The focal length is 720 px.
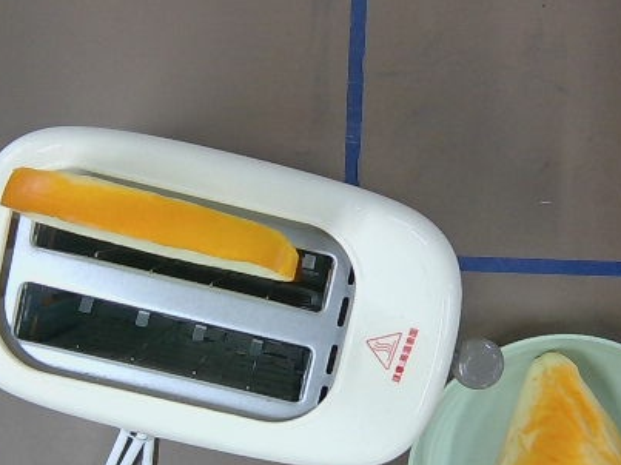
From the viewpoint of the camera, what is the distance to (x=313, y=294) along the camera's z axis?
12.59 inches

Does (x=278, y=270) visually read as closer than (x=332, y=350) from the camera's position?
Yes

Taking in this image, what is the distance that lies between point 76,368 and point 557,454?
0.953 feet

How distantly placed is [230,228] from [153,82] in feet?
0.847

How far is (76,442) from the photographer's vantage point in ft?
1.607

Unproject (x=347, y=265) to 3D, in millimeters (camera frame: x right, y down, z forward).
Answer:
(16, 15, 312)

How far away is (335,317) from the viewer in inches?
12.36

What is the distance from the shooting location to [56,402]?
1.026 ft

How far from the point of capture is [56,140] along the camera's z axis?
313 mm

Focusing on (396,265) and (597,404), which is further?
(597,404)

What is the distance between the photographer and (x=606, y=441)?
1.436 feet

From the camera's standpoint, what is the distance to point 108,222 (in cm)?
23.2

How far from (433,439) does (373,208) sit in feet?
0.742

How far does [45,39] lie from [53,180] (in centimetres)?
26.7

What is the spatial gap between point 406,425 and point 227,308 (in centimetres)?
9.4

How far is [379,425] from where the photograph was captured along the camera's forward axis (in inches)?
12.21

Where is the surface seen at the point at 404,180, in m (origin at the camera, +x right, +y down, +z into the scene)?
(0.061, -0.033, 0.468)

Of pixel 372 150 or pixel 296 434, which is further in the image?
pixel 372 150

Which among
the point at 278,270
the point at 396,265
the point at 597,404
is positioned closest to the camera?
the point at 278,270

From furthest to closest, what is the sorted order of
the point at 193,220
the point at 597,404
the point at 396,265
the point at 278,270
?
the point at 597,404 > the point at 396,265 > the point at 278,270 > the point at 193,220

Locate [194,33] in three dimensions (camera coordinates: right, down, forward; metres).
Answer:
(-0.073, -0.125, 0.463)

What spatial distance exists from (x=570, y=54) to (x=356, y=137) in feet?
0.474

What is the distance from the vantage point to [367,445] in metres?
0.312
